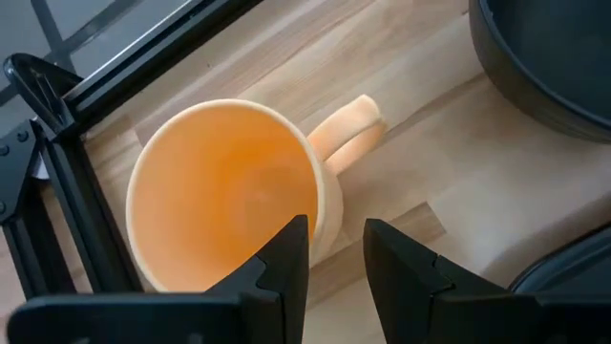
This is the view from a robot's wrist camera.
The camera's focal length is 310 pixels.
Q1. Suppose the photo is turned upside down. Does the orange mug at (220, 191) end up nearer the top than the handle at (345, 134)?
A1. Yes

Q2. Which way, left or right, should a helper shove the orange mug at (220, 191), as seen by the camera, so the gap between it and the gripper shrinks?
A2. Right

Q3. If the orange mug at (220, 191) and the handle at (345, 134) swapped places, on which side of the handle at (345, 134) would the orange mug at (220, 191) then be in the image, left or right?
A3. Right

